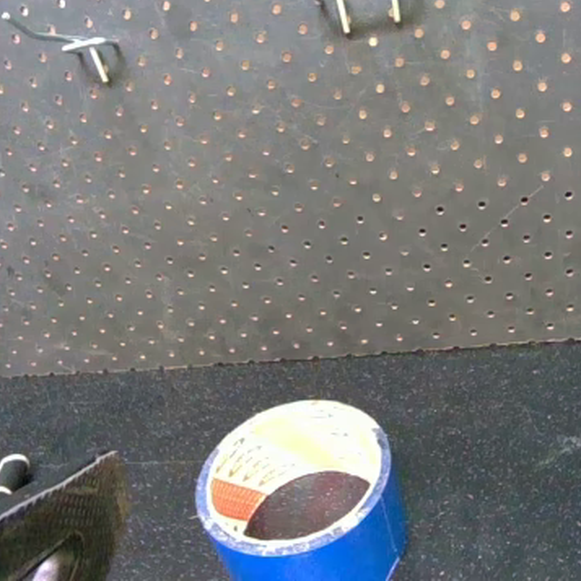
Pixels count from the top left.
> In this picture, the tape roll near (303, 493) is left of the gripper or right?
Left
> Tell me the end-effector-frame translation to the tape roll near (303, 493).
Left by 38 mm, down by 159 mm, forward by 129 mm
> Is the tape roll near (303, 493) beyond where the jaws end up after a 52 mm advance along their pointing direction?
Yes
